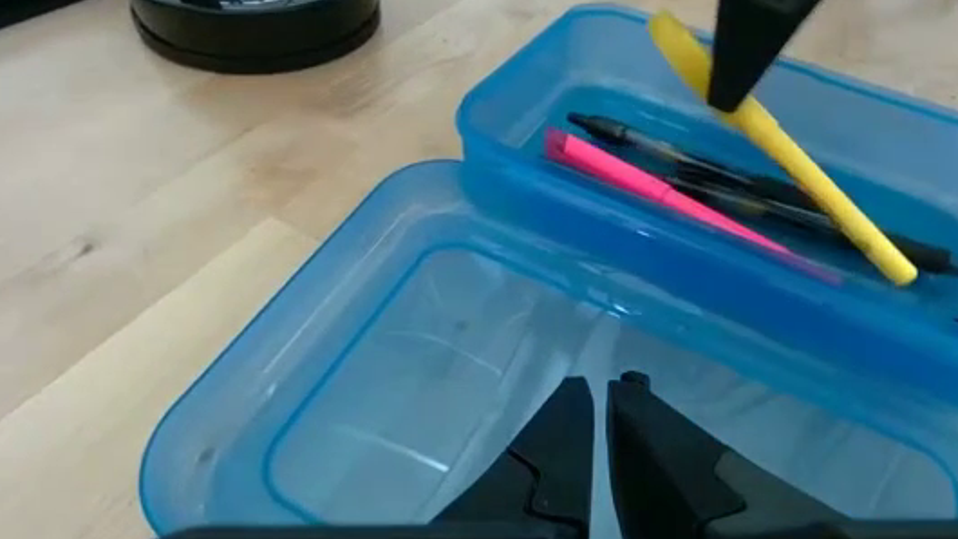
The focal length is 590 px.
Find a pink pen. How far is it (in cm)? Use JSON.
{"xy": [651, 181], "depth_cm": 24.9}
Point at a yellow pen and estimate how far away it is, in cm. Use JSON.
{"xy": [790, 152], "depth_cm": 21.4}
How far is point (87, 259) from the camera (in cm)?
21.6
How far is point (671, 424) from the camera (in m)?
0.084
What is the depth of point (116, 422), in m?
0.176
